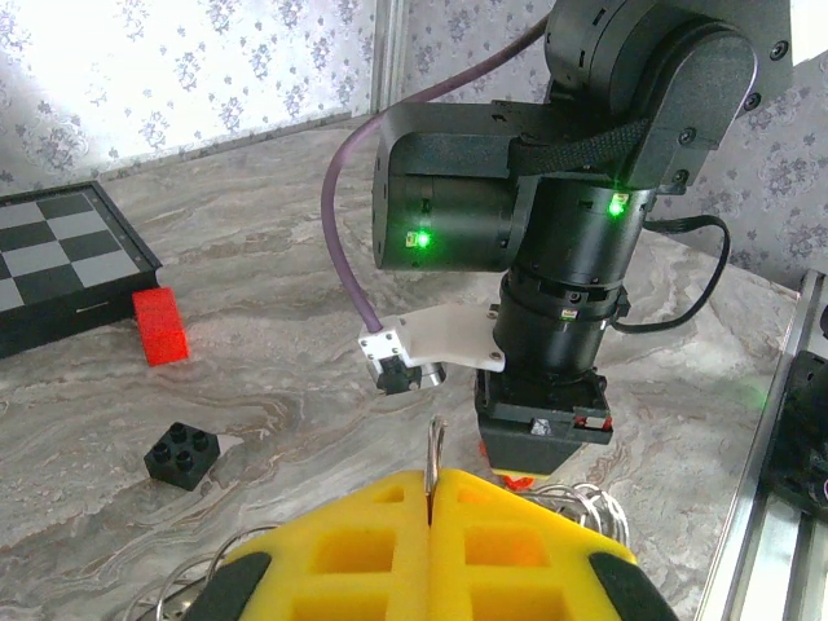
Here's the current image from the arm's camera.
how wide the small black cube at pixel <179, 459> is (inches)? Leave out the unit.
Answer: 1.4
